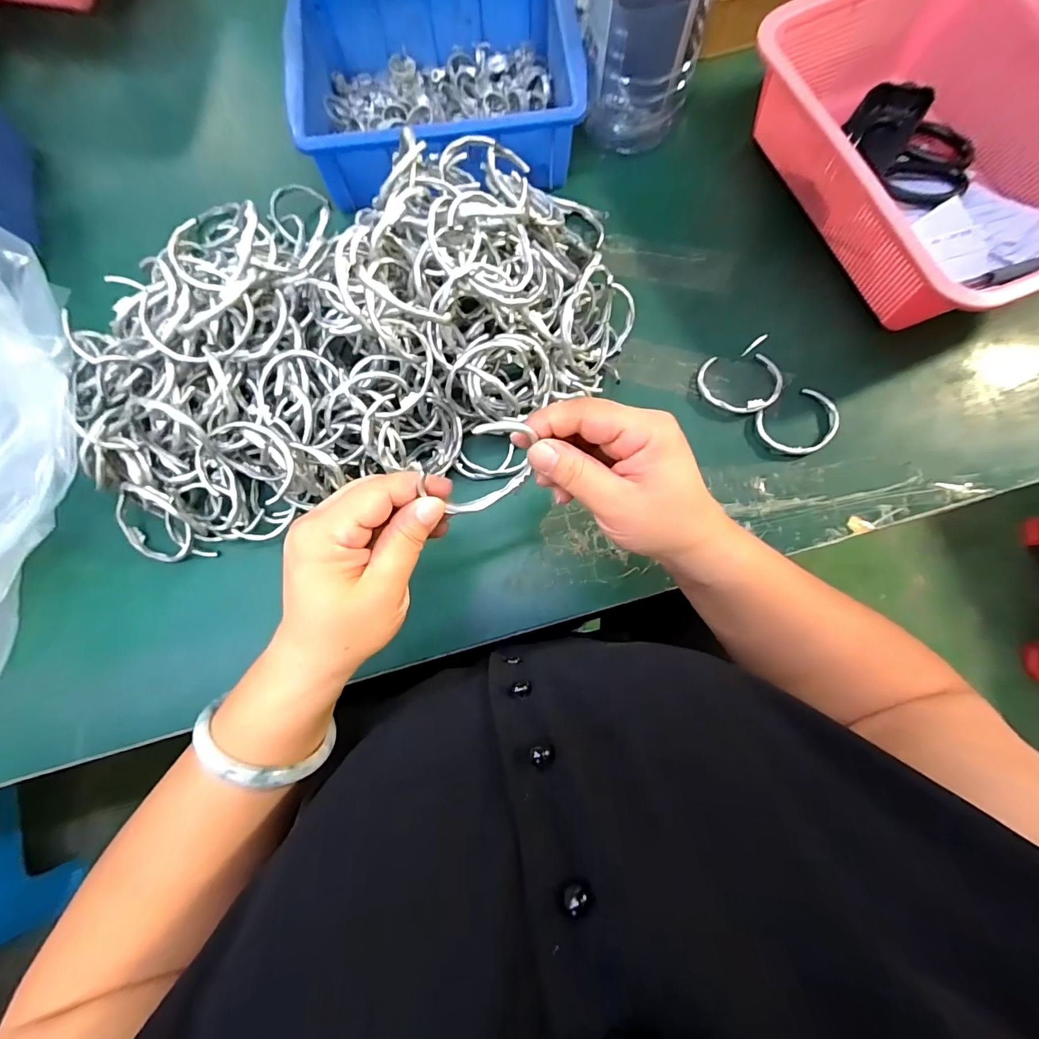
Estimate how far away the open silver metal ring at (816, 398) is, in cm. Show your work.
Opposite edges: (761, 442), (836, 404)
True size ~ 7.0 cm
Size in the image = sqrt((836 - 761)**2 + (442 - 404)**2) = 84 px
Focal length ~ 450 px
Depth = focal length * true size / size in the image = 450 * 7.0 / 84 = 37.5 cm
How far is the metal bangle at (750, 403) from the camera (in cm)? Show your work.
Opposite edges: (695, 384), (783, 384)
True size ~ 7.4 cm
Size in the image = 783 - 695 = 88 px
Depth = focal length * true size / size in the image = 450 * 7.4 / 88 = 37.8 cm
